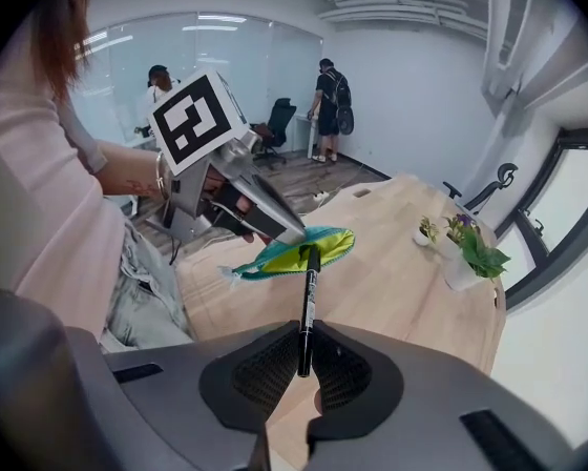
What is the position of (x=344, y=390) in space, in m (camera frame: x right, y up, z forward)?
(0.024, -0.078, 0.057)

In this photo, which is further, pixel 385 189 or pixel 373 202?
pixel 385 189

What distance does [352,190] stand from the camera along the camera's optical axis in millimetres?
630

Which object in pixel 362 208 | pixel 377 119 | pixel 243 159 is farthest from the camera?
pixel 377 119

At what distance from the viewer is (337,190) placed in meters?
2.160

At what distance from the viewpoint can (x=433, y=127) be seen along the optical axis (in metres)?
1.570

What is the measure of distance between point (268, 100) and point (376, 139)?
2.017m

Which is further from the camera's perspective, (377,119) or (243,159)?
(377,119)

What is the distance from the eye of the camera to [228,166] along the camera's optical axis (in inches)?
4.85

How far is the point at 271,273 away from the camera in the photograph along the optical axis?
186 mm

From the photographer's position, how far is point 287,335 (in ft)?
0.286

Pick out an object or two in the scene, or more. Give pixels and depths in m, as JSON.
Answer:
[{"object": "pen", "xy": [306, 307], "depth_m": 0.119}]

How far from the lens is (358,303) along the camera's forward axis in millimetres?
292

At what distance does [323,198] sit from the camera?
6.475 feet

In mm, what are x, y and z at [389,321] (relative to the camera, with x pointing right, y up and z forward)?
(192, -174, 263)

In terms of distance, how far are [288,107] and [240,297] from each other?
2877mm

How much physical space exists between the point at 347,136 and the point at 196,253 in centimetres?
346.5

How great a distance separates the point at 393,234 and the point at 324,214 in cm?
23.0
